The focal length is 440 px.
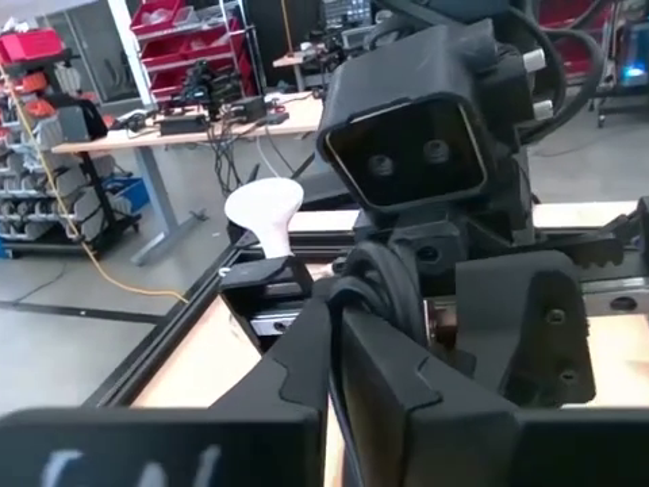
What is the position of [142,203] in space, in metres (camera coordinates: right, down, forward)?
(-1.419, -0.311, 3.326)

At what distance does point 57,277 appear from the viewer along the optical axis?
2735 mm

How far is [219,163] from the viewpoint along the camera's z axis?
80.24 inches

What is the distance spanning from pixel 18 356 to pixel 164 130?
1.34 meters

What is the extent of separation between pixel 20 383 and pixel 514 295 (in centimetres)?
234.3

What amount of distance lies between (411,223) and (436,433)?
10.9 cm

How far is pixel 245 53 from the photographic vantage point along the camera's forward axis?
14.803 feet

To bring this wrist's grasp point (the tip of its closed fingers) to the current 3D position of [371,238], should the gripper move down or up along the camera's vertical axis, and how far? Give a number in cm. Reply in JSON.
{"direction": "up", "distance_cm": 2.2}

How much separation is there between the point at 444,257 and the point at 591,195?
2.89 meters

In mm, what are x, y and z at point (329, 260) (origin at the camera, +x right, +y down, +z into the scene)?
(6, 26, 679)

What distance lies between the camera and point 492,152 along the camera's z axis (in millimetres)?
145

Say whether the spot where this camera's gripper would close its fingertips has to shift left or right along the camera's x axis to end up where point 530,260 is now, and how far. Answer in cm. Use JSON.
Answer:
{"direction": "right", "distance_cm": 5.3}

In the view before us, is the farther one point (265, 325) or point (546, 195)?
point (546, 195)

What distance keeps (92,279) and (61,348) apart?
66.5 cm

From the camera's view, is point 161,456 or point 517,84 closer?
point 161,456

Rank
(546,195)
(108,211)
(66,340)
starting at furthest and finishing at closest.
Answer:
(108,211)
(546,195)
(66,340)

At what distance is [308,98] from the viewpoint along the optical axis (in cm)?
217.3

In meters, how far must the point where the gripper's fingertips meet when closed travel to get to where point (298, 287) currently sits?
0.06

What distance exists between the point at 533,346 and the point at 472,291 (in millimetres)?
25

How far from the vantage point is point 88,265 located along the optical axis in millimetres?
2824

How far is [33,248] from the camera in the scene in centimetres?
294.9

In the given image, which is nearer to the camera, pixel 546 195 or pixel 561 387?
pixel 561 387

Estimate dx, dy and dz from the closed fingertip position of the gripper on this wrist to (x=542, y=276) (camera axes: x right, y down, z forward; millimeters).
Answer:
(55, -11, 11)

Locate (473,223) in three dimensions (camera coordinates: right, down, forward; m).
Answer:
(0.051, -0.007, 0.155)

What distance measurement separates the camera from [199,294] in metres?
0.64

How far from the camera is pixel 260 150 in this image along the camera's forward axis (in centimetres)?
318.5

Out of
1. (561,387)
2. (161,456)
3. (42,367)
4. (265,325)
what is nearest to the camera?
(161,456)
